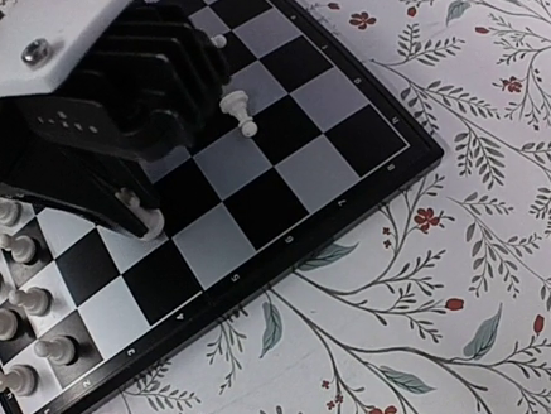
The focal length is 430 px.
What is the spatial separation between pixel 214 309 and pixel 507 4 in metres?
0.29

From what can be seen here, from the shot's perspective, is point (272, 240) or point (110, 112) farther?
point (272, 240)

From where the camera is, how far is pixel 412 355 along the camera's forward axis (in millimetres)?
196

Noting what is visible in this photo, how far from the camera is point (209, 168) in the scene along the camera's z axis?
0.732 feet

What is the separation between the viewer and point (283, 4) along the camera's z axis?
0.845 feet

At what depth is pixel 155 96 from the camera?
8.7 centimetres

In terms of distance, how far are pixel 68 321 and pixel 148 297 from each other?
49 mm

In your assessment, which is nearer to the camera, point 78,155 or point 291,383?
point 78,155

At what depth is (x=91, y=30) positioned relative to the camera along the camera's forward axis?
3.22 inches

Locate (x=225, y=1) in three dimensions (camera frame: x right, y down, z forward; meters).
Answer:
(-0.035, -0.136, 0.264)

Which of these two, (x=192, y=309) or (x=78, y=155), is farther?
(x=192, y=309)

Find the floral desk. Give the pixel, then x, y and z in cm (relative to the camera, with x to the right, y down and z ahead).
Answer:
(510,242), at (12.6, 1.9, 20.8)

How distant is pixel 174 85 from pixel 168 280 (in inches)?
5.45

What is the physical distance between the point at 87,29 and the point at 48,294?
6.94 inches

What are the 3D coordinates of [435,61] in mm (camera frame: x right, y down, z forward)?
(100, -94, 250)

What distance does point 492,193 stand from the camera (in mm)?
218

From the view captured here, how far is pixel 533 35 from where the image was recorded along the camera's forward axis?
25.1 centimetres

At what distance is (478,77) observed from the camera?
24.3 centimetres
